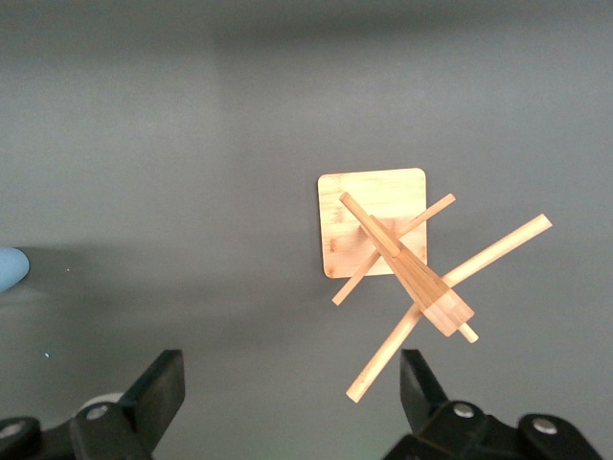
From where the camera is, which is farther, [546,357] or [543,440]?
[546,357]

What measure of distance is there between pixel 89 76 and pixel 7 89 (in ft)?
0.406

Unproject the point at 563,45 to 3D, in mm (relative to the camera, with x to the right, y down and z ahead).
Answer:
(366, -267, 528)

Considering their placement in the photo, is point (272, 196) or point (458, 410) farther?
point (272, 196)

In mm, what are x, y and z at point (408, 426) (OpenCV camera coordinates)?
(172, 339, 638)

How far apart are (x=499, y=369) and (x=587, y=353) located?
5.83 inches

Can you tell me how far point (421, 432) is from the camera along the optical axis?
9.3 centimetres

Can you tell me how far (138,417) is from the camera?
0.376 feet

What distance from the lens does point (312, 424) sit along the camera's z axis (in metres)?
0.638

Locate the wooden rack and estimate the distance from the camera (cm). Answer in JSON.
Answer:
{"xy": [401, 258], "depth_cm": 33.2}

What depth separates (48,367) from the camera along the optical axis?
2.028 ft

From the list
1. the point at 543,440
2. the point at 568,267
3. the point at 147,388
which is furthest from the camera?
the point at 568,267

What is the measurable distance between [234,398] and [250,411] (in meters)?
0.037

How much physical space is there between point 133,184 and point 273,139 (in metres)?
0.225

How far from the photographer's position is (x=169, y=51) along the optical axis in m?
0.530

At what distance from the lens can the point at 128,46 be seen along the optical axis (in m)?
0.529

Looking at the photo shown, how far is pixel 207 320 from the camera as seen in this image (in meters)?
0.604

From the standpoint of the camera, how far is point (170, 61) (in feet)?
1.747
